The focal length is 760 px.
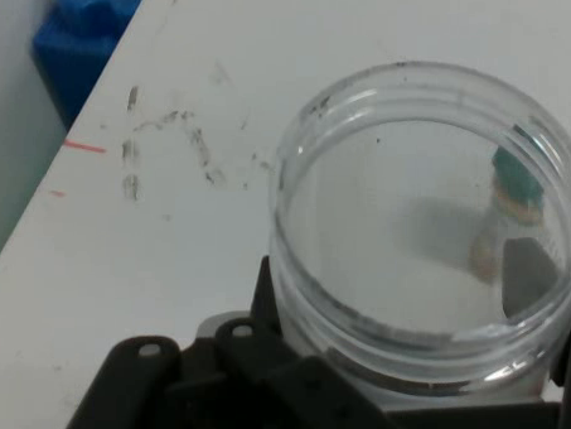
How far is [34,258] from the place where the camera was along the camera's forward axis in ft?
1.551

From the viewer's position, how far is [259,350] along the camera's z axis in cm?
13.6

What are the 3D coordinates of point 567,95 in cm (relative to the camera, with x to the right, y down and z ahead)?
(19.4, -8.2, 52.8)

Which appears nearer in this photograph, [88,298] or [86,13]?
[88,298]

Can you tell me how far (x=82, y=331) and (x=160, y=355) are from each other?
0.324 metres

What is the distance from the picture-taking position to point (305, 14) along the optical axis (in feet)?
1.915

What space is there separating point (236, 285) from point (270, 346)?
1.052 feet

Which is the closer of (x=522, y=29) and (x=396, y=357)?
(x=396, y=357)

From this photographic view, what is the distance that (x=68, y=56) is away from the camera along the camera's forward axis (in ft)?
2.289

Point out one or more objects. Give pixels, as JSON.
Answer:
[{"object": "jar", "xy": [507, 211]}]

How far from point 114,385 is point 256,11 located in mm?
497

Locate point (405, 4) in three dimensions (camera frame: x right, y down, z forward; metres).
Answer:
(0.092, -0.162, 0.585)

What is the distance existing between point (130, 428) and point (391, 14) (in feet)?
1.673

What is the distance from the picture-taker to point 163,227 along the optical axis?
1.579ft

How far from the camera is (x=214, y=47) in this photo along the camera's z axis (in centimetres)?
56.9

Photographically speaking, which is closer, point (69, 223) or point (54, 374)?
point (54, 374)

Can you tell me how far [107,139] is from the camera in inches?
20.61

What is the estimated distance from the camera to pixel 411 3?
58.5cm
